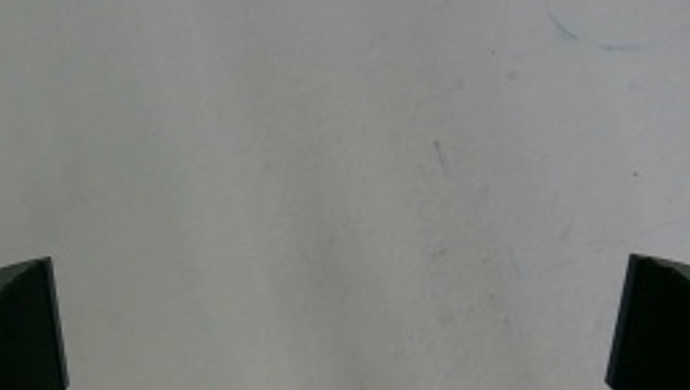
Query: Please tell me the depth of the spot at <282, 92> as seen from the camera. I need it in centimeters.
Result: I'd say 24.7 cm.
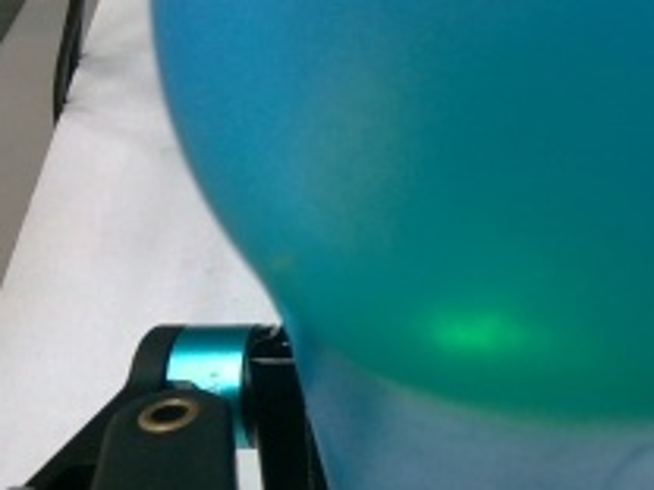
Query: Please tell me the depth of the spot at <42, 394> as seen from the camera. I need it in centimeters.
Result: I'd say 28.4 cm.
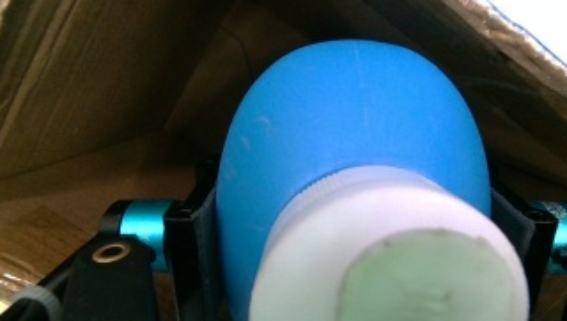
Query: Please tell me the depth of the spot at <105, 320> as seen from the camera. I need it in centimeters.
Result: I'd say 5.8 cm.
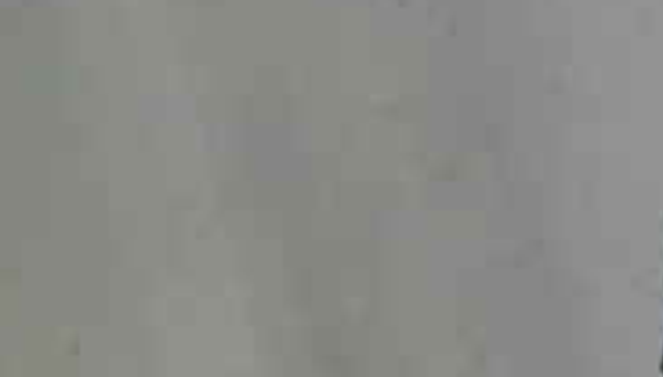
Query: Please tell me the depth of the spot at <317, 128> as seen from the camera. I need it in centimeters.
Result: I'd say 26.1 cm.
